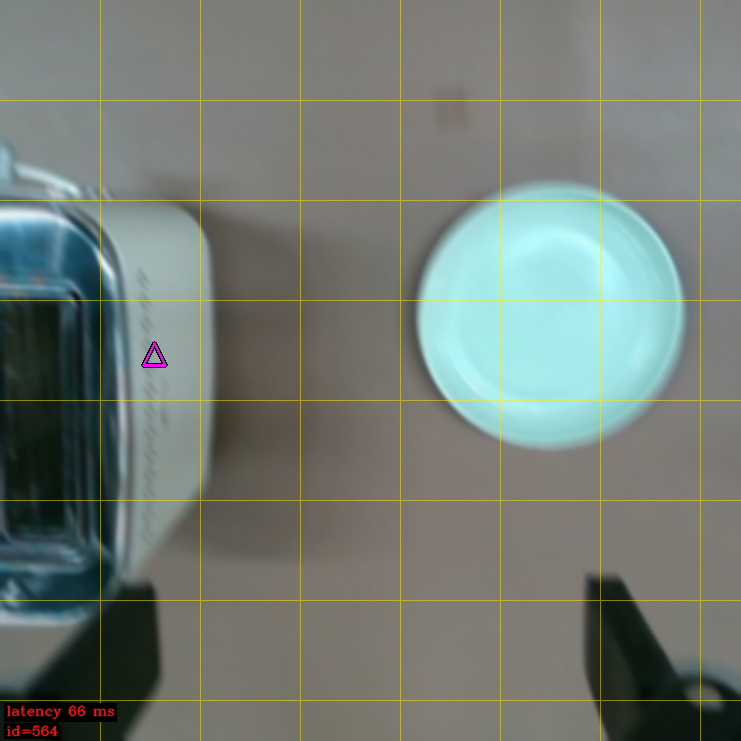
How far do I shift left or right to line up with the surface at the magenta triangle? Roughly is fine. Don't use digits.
One hundred fifty millimetres to the left.
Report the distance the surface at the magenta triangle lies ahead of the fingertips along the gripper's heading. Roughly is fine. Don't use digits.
Two hundred seventy millimetres.
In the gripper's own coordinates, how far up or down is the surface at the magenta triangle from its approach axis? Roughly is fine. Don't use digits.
Twenty-one millimetres up.
